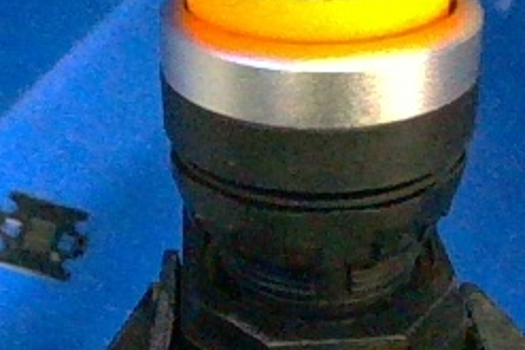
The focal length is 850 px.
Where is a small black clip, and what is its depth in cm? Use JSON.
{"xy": [37, 234], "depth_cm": 30.6}
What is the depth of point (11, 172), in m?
0.313
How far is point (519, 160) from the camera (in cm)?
40.0
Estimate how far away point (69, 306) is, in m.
0.298
